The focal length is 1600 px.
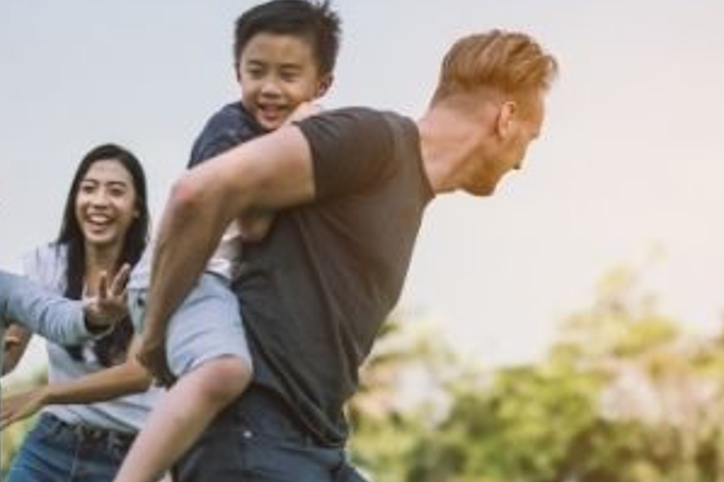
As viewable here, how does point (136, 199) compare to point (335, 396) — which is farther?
point (136, 199)

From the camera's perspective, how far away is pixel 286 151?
3.99 meters

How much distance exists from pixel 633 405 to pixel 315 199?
6018 cm

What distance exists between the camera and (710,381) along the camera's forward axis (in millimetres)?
58958

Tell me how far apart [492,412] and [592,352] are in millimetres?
9267

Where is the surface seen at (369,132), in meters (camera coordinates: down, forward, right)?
(-0.28, 4.10, 0.02)

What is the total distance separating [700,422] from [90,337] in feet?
185

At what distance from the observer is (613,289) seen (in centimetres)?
6201

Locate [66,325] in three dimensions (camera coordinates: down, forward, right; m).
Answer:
(0.29, 5.58, -1.01)

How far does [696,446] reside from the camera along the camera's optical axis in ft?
197

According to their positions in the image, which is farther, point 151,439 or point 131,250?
point 131,250

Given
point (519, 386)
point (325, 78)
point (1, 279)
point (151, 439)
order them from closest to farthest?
1. point (151, 439)
2. point (325, 78)
3. point (1, 279)
4. point (519, 386)

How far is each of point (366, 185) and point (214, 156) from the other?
0.48m

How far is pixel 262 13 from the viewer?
4.68 meters

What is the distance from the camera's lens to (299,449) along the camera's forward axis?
160 inches

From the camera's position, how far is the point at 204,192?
12.9 feet

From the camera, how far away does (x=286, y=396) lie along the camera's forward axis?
403 cm

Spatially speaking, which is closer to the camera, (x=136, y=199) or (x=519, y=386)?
(x=136, y=199)

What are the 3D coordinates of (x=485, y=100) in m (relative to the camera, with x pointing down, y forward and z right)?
(-0.39, 4.38, 0.34)

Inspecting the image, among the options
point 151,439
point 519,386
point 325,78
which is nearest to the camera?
point 151,439

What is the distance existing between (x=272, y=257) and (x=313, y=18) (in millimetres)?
918

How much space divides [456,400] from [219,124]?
67.7m

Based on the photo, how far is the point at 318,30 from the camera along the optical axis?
186 inches
